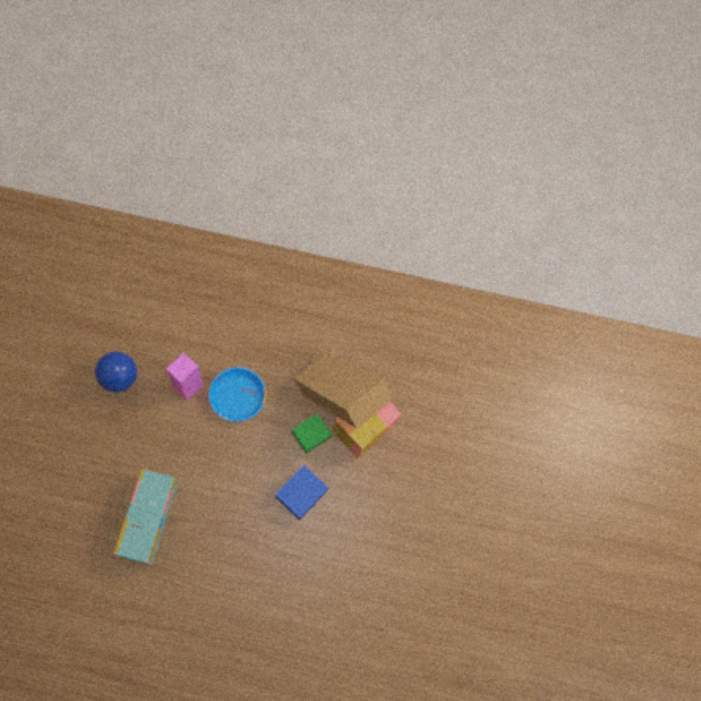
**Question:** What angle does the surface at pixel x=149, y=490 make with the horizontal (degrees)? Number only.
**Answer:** 0

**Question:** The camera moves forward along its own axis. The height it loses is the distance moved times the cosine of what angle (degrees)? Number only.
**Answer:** 23

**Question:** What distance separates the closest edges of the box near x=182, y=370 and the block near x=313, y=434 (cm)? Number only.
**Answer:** 14.2

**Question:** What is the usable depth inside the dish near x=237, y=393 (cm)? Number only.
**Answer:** 1.2

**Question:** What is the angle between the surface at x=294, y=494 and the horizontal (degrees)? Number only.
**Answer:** 1

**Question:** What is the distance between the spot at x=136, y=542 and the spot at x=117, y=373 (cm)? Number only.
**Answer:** 22.3

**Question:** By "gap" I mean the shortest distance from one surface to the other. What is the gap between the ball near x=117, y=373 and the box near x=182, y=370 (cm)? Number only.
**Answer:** 4.8

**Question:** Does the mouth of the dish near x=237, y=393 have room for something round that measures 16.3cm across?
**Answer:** no

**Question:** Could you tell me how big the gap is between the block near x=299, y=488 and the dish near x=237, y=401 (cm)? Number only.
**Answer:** 9.7

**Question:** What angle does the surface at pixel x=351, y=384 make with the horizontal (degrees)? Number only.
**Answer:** 41

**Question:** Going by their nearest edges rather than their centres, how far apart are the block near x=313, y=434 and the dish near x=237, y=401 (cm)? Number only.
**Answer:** 5.1

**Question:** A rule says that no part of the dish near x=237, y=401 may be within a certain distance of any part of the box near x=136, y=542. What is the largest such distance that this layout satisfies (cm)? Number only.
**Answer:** 10.5

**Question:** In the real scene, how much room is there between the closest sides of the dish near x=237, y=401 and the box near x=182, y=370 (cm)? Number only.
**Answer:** 1.3

